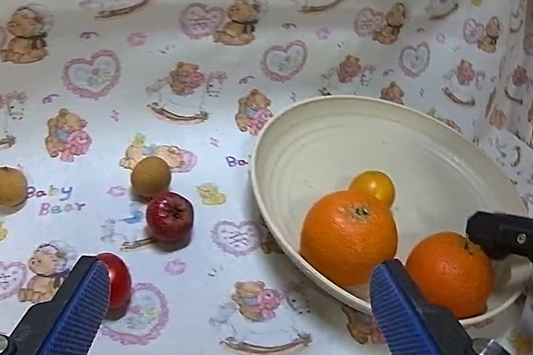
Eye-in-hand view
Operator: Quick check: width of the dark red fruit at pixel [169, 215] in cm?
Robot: 2.5 centimeters
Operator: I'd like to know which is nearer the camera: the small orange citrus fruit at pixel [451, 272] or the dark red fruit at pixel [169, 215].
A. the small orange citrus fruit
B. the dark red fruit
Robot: A.
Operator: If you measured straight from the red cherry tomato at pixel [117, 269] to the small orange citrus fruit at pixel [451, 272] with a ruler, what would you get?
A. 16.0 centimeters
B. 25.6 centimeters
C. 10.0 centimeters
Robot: A.
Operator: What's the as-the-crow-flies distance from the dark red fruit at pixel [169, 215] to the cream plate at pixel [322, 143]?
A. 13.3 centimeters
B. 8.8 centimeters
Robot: A.
